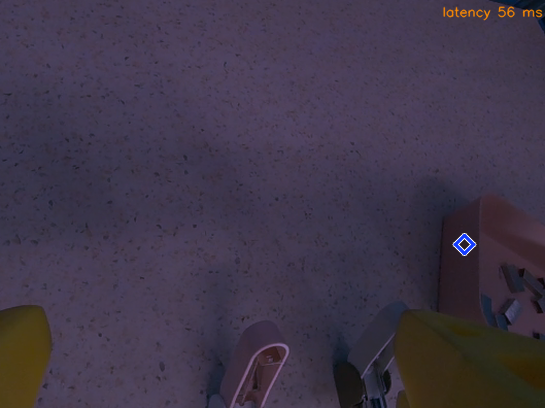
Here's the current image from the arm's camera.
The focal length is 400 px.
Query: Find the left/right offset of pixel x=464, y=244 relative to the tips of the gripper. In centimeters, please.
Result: right 20.8
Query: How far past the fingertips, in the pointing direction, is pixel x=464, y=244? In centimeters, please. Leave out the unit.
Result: 21.6
